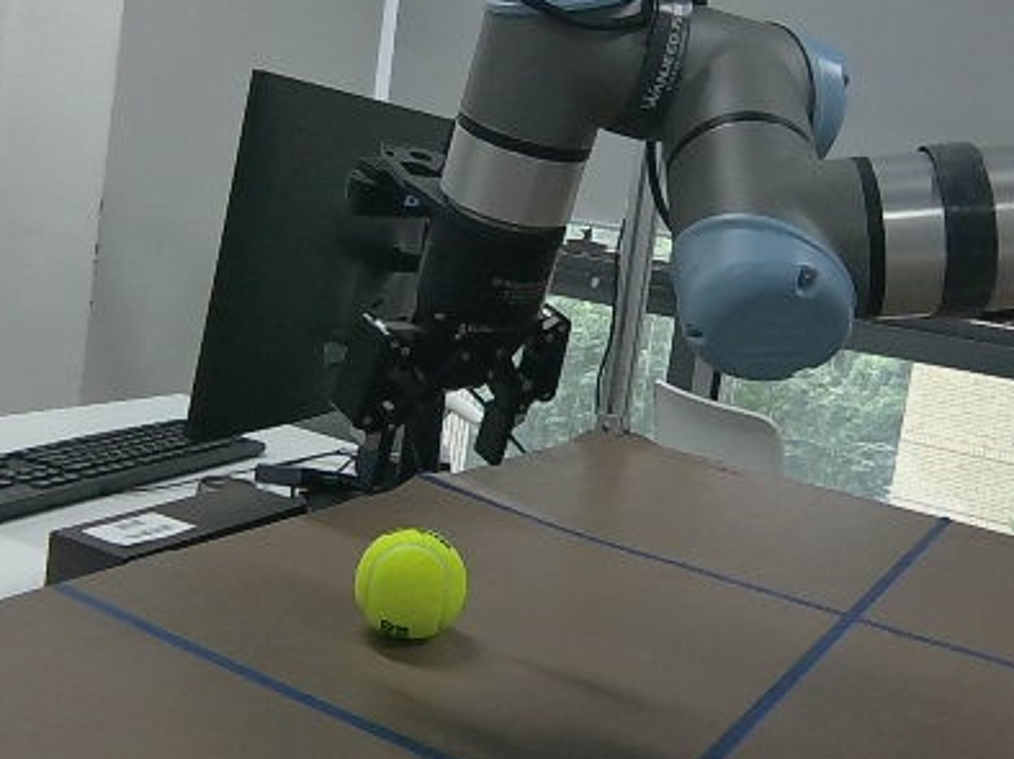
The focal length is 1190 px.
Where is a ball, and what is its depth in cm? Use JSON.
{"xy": [410, 569], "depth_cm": 71.8}
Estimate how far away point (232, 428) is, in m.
1.042
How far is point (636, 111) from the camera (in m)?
0.607
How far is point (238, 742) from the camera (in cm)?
58.0
